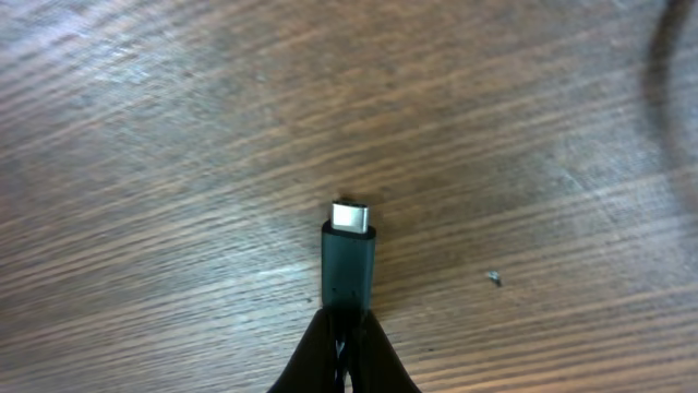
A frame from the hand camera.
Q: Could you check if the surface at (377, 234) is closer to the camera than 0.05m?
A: no
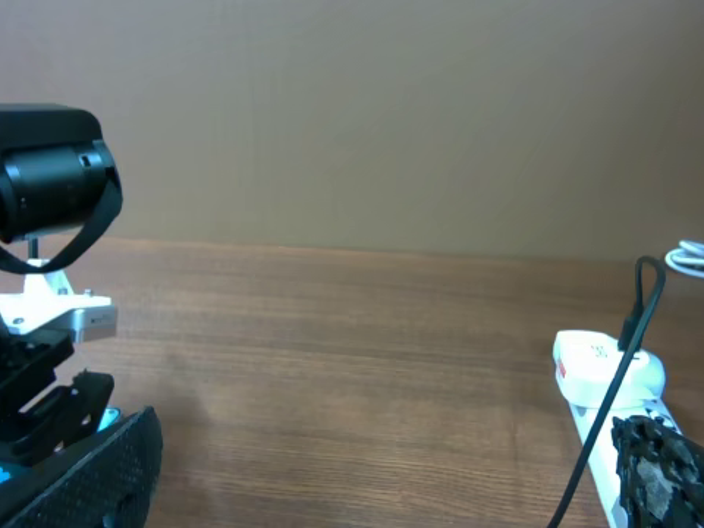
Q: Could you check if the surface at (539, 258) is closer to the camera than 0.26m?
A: no
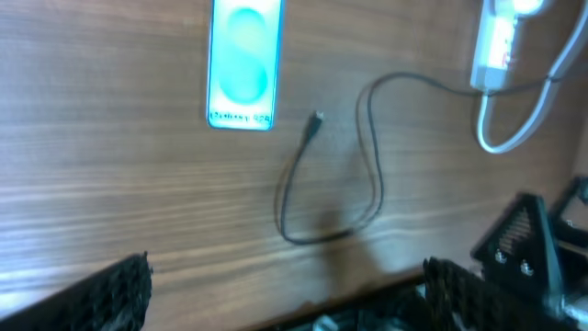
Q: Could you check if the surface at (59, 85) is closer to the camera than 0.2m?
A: no
